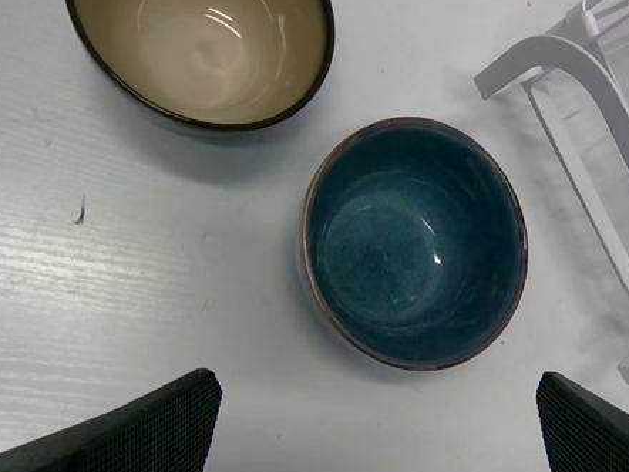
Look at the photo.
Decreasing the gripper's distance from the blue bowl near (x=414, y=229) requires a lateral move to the right.
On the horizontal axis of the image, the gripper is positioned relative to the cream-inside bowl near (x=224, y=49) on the right.
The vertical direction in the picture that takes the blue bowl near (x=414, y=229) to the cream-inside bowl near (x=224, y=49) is up.
